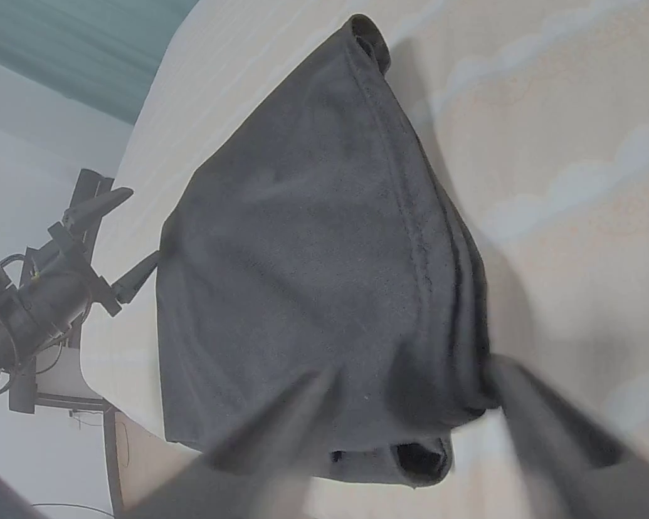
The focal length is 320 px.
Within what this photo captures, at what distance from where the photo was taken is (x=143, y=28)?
153.1cm

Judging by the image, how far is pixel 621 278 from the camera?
7.6 centimetres

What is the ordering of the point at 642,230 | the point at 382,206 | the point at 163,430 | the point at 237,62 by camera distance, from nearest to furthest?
the point at 642,230 → the point at 382,206 → the point at 163,430 → the point at 237,62

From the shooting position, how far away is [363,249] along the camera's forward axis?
0.155m

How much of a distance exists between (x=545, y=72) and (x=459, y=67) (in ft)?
0.152

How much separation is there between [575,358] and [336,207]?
0.128 meters

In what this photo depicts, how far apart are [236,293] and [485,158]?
18.3cm

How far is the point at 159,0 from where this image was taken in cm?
136.3

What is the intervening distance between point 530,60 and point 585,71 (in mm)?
27

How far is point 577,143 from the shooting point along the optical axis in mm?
90

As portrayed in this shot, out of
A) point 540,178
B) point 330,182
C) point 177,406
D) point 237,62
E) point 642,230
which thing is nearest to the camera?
point 642,230

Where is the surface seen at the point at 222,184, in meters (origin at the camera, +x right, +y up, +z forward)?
(-0.085, 0.059, 0.265)

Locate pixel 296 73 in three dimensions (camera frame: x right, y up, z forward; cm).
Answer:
(-2.4, 12.5, 20.3)

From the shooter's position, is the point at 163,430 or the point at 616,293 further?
the point at 163,430

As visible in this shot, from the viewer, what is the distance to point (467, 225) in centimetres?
12.2

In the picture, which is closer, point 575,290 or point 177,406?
point 575,290

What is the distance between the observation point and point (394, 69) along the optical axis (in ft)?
0.553

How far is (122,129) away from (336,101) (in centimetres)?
277.6

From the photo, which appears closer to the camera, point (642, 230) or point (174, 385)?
point (642, 230)

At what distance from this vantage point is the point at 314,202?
182mm

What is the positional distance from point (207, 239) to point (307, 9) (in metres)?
0.248

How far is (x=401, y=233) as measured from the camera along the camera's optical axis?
142mm

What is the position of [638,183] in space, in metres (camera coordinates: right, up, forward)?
(0.102, 0.021, 0.073)
